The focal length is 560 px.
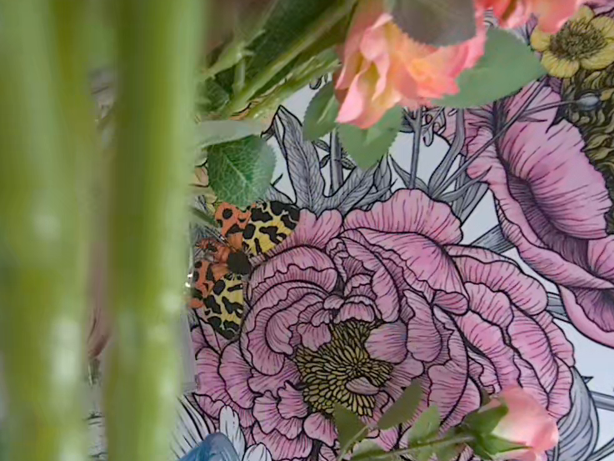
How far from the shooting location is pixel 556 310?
2.030 ft

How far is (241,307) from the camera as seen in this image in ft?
2.141

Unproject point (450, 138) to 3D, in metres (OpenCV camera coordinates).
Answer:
(0.126, -0.082, 0.636)

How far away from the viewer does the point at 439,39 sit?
0.651ft

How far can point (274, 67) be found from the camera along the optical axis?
22.2cm

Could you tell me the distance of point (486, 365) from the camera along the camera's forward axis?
624 mm

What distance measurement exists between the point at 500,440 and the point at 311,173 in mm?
291

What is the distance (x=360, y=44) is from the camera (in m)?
0.208

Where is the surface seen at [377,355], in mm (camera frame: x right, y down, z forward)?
(65, 123, 635)

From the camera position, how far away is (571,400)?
0.615 m

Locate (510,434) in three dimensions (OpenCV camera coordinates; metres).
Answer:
(0.152, 0.157, 0.526)

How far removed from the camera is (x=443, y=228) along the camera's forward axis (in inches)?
24.92

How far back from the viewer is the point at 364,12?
0.679 ft
